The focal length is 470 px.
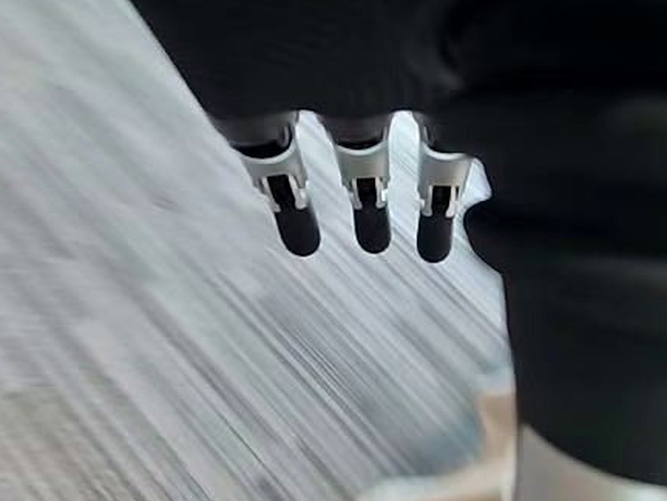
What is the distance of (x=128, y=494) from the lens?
586 mm

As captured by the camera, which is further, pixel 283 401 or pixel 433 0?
pixel 283 401

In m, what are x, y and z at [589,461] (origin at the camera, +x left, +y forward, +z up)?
(-0.043, 0.072, -0.035)

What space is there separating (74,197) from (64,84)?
24.3 cm

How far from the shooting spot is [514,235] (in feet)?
0.22

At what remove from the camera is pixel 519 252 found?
0.223ft

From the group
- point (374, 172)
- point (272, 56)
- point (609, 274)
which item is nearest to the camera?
point (609, 274)

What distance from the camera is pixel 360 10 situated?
0.07 meters

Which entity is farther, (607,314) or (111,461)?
(111,461)

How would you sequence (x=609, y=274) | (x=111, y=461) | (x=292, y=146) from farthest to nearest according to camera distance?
(x=111, y=461) → (x=292, y=146) → (x=609, y=274)

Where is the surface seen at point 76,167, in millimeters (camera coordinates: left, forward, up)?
(411, 821, 131)

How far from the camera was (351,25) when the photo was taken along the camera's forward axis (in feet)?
0.24

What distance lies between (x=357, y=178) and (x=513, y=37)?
0.363 ft

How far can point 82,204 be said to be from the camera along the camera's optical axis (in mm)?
788

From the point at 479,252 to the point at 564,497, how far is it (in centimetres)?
4.6

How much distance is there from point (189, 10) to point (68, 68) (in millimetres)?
991

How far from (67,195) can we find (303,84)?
2.694ft

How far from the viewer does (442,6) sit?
0.06 m

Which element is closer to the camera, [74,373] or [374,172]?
[374,172]

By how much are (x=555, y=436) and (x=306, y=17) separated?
3.11 inches

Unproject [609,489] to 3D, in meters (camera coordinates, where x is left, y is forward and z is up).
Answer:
(-0.045, 0.071, -0.039)

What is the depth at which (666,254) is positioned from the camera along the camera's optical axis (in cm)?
5.7

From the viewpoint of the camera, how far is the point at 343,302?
0.75 m
